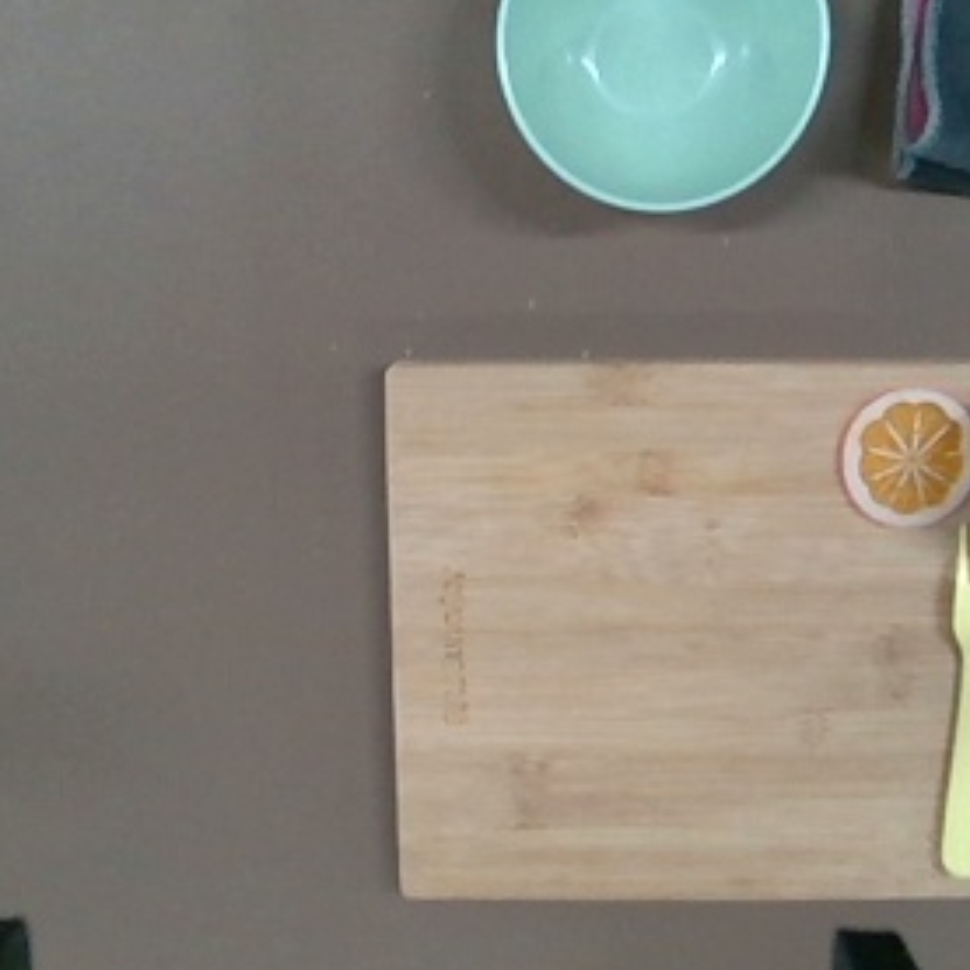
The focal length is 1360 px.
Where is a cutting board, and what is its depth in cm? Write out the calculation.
Location: (677, 670)
Edge pixels: (789, 365), (789, 898)
Size in pixels = 898 − 365 = 533 px
True size ≈ 23.9 cm
Distance = focal length × true size / size in pixels = 1360 × 23.9 / 533 = 61.0 cm
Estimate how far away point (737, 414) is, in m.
0.56
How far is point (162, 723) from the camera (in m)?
0.60
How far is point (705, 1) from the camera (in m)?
0.52
